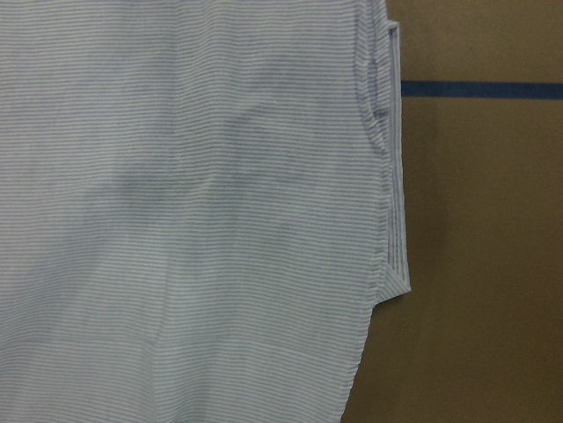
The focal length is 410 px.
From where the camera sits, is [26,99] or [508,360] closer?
[508,360]

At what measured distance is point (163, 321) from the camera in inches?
9.89

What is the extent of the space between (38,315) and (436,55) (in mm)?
302

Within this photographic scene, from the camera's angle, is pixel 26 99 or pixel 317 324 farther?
pixel 26 99

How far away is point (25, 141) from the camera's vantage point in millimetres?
266

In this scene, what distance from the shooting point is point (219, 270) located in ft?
0.83

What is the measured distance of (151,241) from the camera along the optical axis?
0.842 feet

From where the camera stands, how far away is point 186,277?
0.25 meters

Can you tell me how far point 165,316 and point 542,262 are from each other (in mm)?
231

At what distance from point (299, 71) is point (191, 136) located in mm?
75

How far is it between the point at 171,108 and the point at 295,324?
152 mm

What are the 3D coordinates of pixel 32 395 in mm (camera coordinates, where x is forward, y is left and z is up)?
(268, 166, -123)

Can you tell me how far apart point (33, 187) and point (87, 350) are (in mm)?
110

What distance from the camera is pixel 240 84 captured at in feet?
0.79

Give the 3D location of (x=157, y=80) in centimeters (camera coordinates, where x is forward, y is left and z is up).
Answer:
(25.6, 7.9, 8.1)

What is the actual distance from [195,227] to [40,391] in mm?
153

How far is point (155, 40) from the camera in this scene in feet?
0.84

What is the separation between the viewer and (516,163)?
24.6cm

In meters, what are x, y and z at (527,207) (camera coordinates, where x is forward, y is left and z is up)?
(0.245, -0.148, 0.002)

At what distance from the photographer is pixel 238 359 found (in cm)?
25.2
